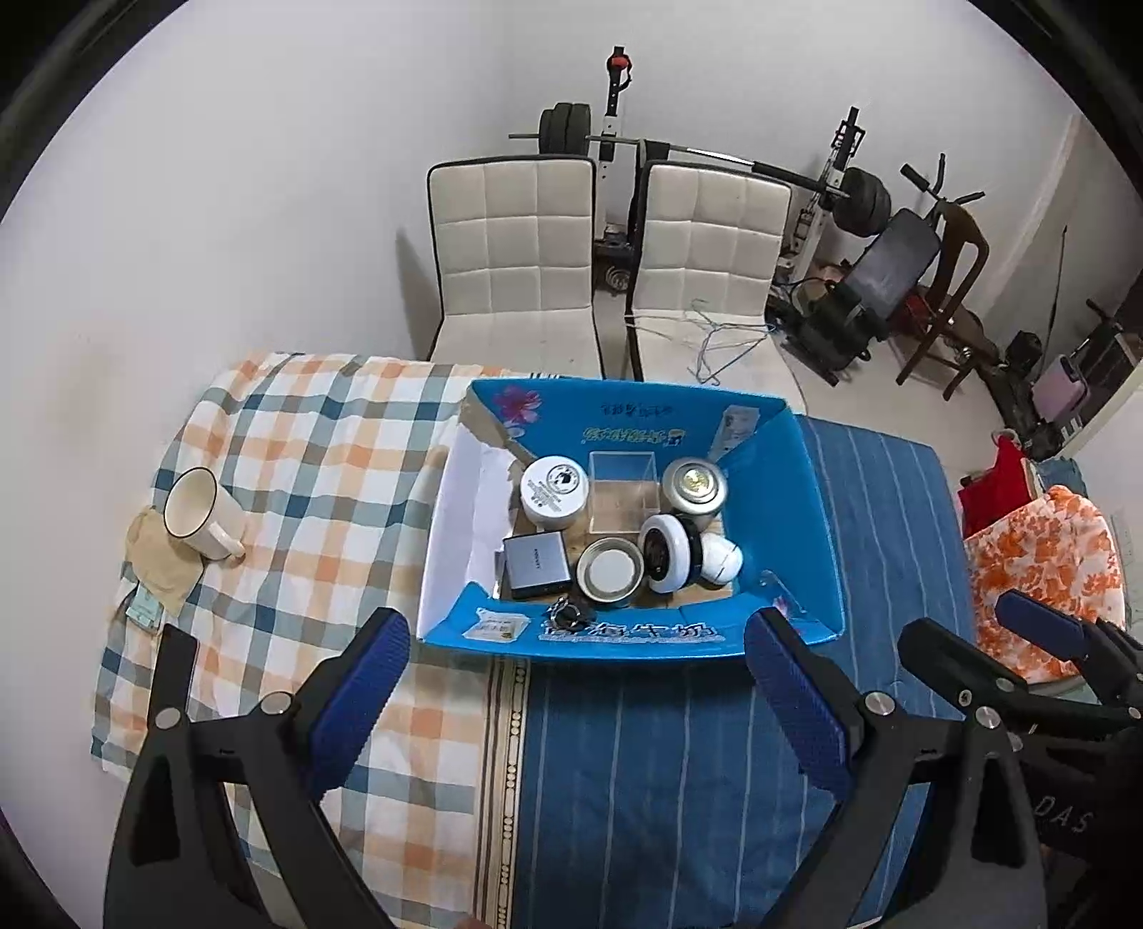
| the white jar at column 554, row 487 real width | 2.7 inches |
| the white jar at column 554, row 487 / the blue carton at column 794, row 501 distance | 9.2 inches |
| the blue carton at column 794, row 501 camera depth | 15.0 inches |
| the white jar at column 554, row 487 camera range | 17.0 inches |
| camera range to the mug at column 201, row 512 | 15.1 inches |
